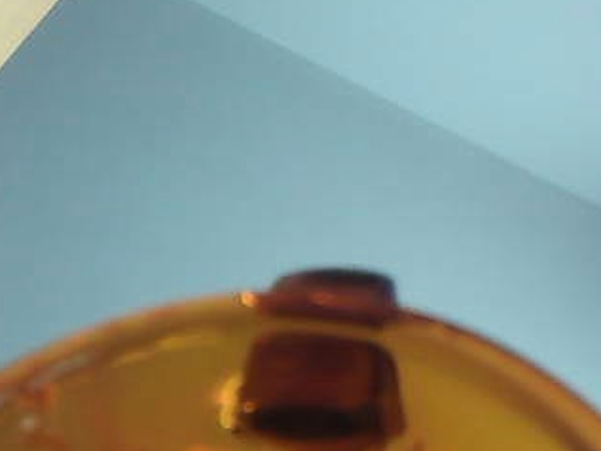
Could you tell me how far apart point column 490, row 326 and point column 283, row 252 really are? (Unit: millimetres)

600 mm.

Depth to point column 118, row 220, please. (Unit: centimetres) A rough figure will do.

213 cm.

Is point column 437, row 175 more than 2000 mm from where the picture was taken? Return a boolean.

True

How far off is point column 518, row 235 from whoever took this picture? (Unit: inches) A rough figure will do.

99 in.

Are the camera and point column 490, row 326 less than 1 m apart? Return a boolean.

False

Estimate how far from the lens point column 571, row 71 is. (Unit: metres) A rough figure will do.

2.35 m.

